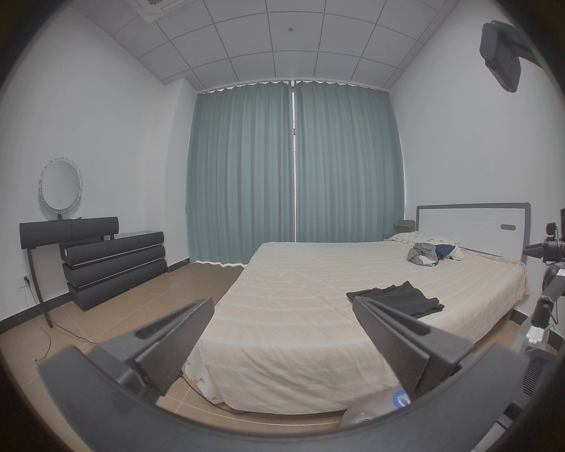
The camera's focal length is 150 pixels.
real distance the point at [273, 102] to the point at [300, 209]: 168 centimetres
nearer item, the point at [337, 247] vs the point at [249, 167]: The point at [337, 247]
more distant of the point at [300, 209] / the point at [263, 321]: The point at [300, 209]
farther target (the point at [273, 102], the point at [381, 261]): The point at [273, 102]
sensor-to-point at [227, 202] distance: 207 centimetres
